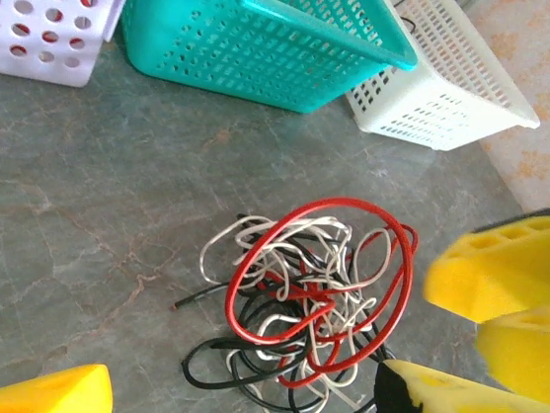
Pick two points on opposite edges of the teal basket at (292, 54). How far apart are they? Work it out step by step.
Physical size ~ 24.3 cm
Opposite edges: (128, 56), (415, 56)
Size in pixels = 415 - 128 = 287 px
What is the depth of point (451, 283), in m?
0.159
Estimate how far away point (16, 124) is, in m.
0.228
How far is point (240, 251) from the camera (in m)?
0.271
